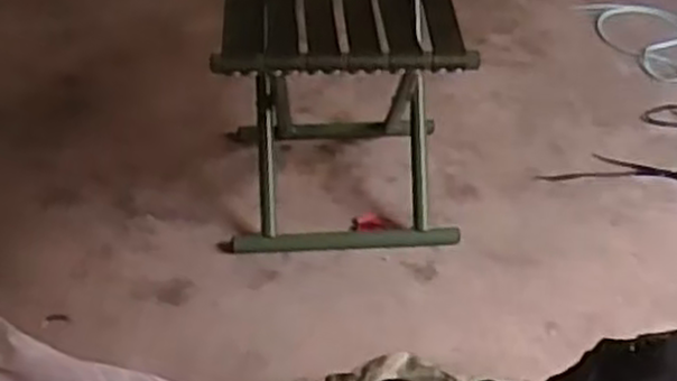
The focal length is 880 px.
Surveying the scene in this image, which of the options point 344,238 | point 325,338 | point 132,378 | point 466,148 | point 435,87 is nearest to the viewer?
point 132,378

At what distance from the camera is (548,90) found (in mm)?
1498

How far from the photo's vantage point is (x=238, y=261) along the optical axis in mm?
1190

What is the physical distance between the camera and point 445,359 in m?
1.038

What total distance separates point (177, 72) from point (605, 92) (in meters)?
0.750

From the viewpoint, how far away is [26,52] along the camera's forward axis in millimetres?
1632

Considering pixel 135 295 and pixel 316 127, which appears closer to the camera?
pixel 135 295

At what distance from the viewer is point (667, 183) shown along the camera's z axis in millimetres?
1313

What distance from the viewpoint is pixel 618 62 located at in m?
1.552

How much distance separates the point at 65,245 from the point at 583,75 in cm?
90.5

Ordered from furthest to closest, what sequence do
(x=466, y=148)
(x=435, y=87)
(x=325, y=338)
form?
1. (x=435, y=87)
2. (x=466, y=148)
3. (x=325, y=338)

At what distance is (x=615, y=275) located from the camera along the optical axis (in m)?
1.166

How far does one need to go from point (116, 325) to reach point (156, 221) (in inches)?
7.41

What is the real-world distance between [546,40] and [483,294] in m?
0.661

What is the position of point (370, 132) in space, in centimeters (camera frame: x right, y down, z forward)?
(5.1, -9.2, 139.1)

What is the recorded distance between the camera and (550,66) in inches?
61.21

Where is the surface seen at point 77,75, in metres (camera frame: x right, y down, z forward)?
(-0.467, -0.206, 1.593)

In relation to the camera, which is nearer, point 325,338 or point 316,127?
point 325,338

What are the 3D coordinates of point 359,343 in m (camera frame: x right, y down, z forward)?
(0.025, 0.187, 1.070)

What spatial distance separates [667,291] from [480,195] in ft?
0.976

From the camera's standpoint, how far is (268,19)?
108.1 cm

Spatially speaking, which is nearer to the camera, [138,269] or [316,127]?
[138,269]

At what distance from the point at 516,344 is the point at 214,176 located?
53.9cm
